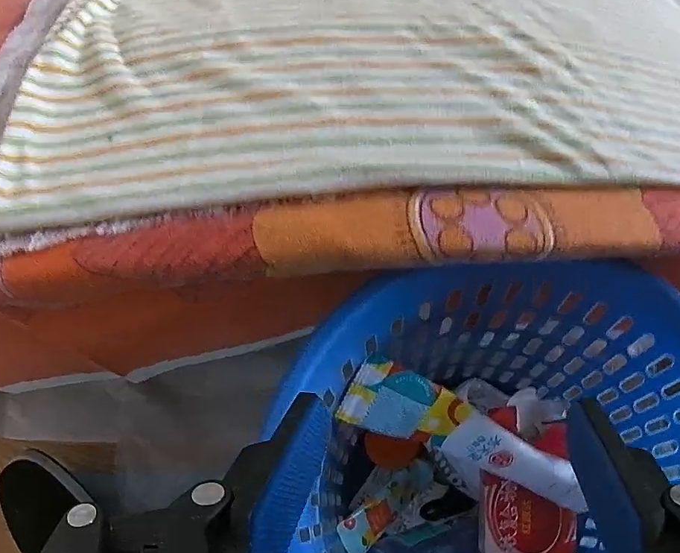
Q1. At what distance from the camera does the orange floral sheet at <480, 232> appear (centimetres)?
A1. It's about 15.6 cm away.

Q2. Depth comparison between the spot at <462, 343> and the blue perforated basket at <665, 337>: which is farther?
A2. My answer is the spot at <462, 343>.

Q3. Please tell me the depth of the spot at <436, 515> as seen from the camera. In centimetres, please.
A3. I'd say 32.0 cm.

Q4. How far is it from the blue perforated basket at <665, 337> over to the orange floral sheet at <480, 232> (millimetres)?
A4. They're about 146 mm apart.

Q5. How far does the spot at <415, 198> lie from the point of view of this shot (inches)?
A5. I'd say 6.3 in.

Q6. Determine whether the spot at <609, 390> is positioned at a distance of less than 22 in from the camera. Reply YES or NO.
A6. YES.

